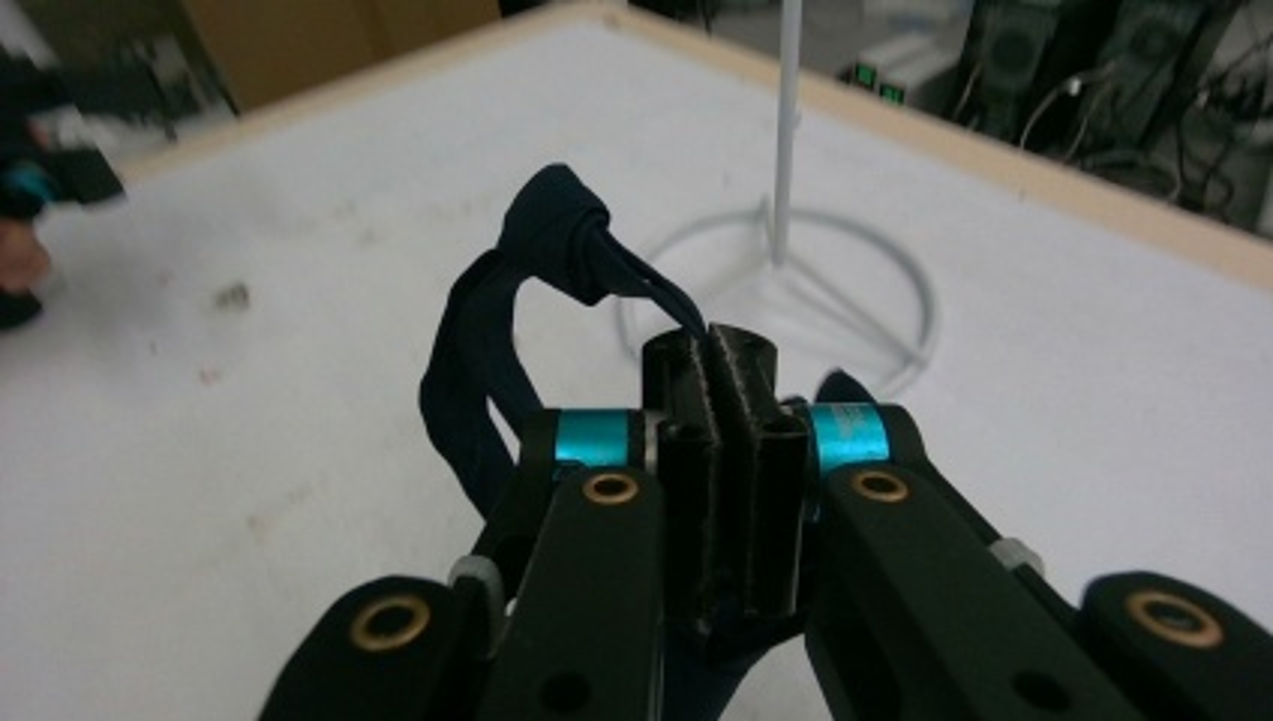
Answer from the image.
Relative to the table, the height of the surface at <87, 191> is 7.9 cm.
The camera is 19.6 cm above the table.
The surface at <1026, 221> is 0.0 cm above the table.
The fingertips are 11.0 cm off the table.
